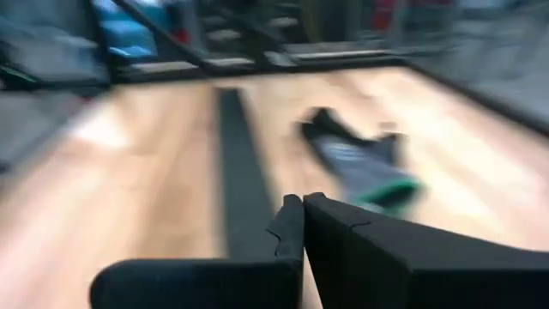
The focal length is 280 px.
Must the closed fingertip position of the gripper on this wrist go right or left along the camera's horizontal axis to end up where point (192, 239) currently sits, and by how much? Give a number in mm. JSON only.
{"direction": "left", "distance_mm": 87}

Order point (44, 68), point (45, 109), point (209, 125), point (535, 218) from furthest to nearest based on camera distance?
point (44, 68) → point (45, 109) → point (209, 125) → point (535, 218)

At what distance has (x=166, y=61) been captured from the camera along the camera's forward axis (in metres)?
0.739

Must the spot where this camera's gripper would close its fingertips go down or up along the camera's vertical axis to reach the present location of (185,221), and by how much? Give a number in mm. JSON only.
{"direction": "down", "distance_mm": 45}

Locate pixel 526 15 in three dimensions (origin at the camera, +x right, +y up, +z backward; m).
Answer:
(2.766, 1.565, -3.049)

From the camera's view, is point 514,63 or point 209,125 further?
point 514,63

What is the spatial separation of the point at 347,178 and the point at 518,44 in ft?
12.796

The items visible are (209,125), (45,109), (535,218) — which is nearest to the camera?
(535,218)

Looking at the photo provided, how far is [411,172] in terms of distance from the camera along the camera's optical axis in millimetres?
336

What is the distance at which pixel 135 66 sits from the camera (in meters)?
0.709

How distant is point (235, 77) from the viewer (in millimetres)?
697

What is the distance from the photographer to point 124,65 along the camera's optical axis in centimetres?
67.5

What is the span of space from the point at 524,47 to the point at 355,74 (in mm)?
3511

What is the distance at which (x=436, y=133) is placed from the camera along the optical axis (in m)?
0.414

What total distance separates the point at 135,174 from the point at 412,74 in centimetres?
64.1

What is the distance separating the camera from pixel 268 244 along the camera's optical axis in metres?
0.066

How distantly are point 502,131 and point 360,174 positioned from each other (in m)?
0.273

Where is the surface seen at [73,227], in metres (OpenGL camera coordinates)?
(-0.203, -0.069, -0.278)

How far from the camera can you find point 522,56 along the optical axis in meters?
2.969

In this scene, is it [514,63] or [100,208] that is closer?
[100,208]

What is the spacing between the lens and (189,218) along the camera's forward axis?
11.13 inches

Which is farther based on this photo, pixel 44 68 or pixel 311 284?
pixel 44 68

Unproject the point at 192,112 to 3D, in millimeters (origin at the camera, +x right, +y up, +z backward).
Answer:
(-153, 84, -516)

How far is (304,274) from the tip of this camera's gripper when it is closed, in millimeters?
138

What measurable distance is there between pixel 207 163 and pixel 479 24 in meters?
3.704

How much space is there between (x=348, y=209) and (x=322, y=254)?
16mm

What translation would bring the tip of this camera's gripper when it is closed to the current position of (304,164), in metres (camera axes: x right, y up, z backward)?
(0.028, 0.010, -0.250)
